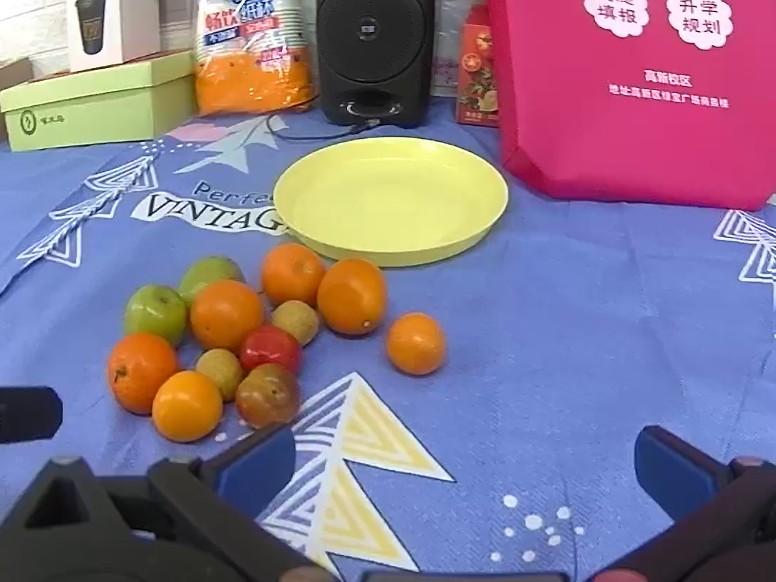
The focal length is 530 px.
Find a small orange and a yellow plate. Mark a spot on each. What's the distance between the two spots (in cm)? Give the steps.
Small orange: at (351, 293), depth ≈ 28.8 cm
Yellow plate: at (383, 199), depth ≈ 43.2 cm
Difference across the image ≈ 7.9 cm
Depth difference = 43.2 - 28.8 = 14.4 cm
Distance = sqrt(difference across the image^2 + depth difference^2) = sqrt(7.9^2 + 14.4^2) = 16.4 cm
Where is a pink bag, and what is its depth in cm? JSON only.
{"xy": [637, 15], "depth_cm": 43.9}
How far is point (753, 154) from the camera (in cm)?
45.1
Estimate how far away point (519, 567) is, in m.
0.184
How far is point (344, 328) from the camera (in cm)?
29.3
